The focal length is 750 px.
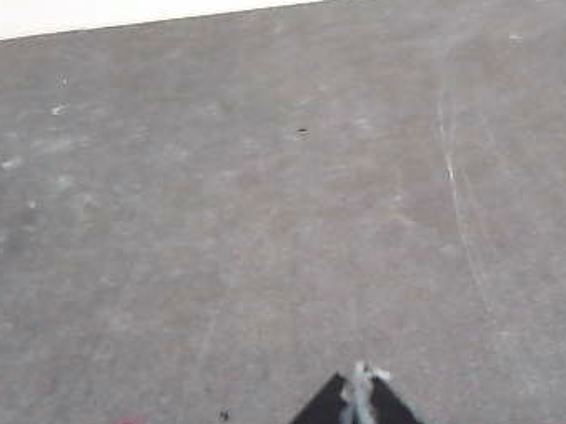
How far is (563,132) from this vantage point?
452mm

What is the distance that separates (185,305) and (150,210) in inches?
3.76

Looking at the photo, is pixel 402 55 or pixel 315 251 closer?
pixel 315 251

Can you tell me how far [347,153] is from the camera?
18.23 inches

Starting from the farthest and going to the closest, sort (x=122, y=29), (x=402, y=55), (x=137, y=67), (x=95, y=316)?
1. (x=122, y=29)
2. (x=137, y=67)
3. (x=402, y=55)
4. (x=95, y=316)

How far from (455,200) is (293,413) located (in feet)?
0.55

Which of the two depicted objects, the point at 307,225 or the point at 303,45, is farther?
the point at 303,45

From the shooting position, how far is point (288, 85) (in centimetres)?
56.8

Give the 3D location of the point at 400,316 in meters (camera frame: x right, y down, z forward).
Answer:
(0.051, 0.046, 0.324)

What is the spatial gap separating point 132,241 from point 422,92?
0.788ft

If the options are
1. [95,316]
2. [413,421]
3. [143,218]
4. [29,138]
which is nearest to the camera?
[413,421]

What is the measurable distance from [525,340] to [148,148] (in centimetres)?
28.7

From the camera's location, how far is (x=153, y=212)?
43.0 centimetres

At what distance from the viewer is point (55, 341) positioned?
0.34 metres

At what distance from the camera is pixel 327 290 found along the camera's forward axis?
0.35 metres

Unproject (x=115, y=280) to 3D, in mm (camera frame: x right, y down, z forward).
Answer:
(-81, 34, 376)

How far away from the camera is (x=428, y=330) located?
315mm

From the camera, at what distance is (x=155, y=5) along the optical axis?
2.394 feet

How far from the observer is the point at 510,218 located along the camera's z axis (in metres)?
0.38

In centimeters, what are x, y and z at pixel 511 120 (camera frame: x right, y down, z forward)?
(14.7, -5.9, 47.5)

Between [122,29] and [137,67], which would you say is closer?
[137,67]

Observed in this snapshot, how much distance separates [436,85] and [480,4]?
199 millimetres

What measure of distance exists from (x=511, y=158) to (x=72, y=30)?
47.0 cm
